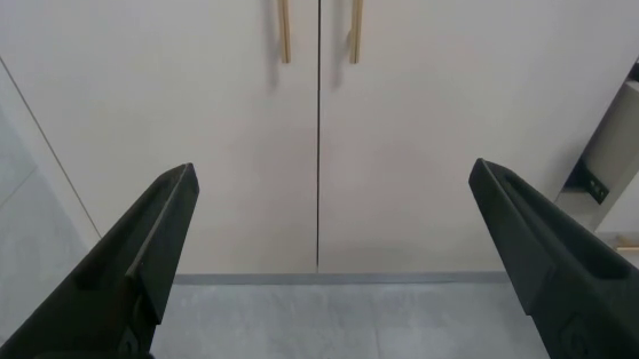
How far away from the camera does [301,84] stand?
18.27 inches

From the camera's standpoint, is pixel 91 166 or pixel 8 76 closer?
pixel 8 76

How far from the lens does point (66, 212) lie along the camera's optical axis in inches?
23.70

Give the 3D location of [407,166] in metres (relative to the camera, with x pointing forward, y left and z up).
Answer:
(0.551, -0.126, 0.019)

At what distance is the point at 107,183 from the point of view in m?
0.56

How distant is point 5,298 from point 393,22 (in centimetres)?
60.6

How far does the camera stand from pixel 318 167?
547mm

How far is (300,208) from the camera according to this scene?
1.962 ft

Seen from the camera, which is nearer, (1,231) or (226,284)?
(1,231)

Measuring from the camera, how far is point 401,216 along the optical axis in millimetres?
617

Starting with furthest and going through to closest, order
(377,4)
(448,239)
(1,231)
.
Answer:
(448,239) > (1,231) > (377,4)

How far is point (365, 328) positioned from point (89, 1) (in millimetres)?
693

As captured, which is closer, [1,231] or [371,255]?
[1,231]

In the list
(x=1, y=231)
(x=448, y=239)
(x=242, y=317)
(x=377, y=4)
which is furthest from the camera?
(x=242, y=317)

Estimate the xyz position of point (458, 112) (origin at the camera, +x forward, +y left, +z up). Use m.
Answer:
(0.497, -0.181, 0.087)

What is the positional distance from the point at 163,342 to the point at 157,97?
50.6 centimetres

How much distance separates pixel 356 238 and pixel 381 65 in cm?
30.5

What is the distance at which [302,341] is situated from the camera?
2.394 feet

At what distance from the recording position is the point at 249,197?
0.58m

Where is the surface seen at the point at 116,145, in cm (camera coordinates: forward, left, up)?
(51.4, 28.3, 4.7)

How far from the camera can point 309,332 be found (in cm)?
74.3

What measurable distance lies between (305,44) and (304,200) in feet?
0.80

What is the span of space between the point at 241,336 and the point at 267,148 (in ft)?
1.39
